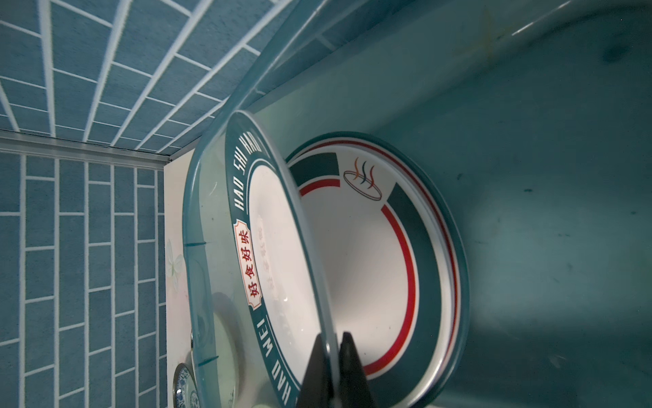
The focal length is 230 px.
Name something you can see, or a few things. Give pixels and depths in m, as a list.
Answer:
- plastic bin (529, 176): 0.126 m
- red-and-green banded plate (371, 248): 0.170 m

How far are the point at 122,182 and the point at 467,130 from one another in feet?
2.289

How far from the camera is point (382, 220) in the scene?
16.1 centimetres

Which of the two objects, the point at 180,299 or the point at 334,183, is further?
the point at 180,299

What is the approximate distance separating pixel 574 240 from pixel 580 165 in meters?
0.035

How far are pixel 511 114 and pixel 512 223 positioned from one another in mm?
59

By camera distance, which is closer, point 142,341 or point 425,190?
point 425,190

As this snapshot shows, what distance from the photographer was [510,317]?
13.1cm

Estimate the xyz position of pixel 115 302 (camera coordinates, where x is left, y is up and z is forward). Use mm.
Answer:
(492, -196, 527)

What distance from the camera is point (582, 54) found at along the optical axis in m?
0.114

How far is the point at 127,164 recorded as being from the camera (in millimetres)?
532

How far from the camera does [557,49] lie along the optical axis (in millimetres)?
120

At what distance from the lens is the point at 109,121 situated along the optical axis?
38.2 centimetres

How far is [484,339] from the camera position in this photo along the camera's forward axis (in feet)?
0.453

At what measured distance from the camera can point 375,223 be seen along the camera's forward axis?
0.166 meters

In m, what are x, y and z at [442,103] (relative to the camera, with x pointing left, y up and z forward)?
(-0.078, 0.068, 0.156)

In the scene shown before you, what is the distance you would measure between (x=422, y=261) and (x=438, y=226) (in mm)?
24

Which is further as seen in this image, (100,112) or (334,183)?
(100,112)
